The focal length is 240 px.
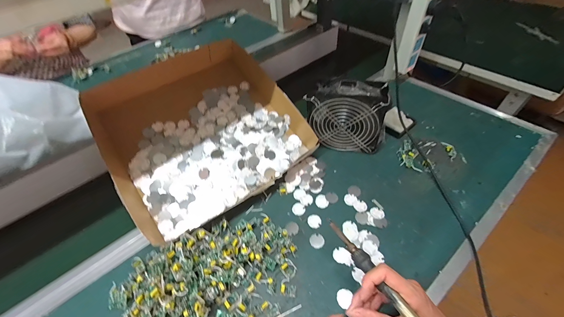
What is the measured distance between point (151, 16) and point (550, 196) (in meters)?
2.25

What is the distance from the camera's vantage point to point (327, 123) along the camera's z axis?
20.13 inches

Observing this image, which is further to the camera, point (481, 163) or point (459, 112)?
point (459, 112)

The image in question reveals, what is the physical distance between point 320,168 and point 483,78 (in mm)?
622

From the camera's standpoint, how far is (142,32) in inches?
41.21

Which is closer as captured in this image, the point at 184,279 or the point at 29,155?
the point at 184,279

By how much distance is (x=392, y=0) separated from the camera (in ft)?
1.86

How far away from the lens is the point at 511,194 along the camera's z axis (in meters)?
0.45

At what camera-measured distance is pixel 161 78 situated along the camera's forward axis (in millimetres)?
595

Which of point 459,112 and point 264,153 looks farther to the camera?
point 459,112

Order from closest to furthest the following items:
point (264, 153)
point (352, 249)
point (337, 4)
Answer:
point (352, 249) < point (264, 153) < point (337, 4)

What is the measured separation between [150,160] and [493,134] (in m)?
0.76

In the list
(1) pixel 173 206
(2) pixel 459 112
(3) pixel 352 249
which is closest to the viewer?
(3) pixel 352 249

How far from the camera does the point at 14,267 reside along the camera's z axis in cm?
77.3

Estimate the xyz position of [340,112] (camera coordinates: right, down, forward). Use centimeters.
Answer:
(11.5, -9.1, 48.2)

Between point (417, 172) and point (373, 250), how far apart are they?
7.87 inches

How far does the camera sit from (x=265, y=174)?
51.3 cm

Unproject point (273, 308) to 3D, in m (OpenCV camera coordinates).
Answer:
(-0.013, 0.219, 0.356)

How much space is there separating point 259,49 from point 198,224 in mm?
689

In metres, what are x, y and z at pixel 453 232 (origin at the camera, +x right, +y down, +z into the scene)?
(0.294, 0.127, 0.418)

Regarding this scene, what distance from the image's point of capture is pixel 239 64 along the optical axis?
0.63 metres

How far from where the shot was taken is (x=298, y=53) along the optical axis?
0.73 metres

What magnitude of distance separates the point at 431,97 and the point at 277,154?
0.45 meters
